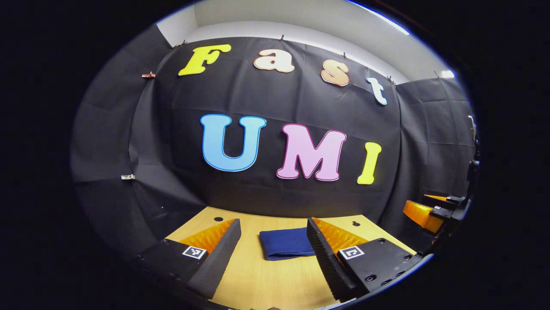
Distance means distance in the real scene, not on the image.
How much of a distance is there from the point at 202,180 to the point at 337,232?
737 mm

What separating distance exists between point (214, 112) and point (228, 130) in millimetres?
138

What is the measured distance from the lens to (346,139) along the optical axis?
712mm

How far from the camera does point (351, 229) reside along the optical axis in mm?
635

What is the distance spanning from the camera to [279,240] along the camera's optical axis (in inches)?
20.71

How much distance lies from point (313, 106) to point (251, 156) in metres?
0.45

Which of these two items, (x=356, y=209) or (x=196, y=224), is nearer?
(x=196, y=224)

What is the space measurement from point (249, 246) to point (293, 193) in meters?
0.40

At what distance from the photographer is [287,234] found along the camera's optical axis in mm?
577

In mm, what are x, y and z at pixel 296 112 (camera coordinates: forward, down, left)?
(676, -269, -113)

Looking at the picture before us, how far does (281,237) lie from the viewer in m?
0.55

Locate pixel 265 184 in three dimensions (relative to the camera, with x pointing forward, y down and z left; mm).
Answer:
(710, 161, 46)

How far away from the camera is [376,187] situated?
30.58 inches

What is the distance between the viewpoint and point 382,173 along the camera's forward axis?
2.508ft

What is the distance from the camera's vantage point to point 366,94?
2.345ft
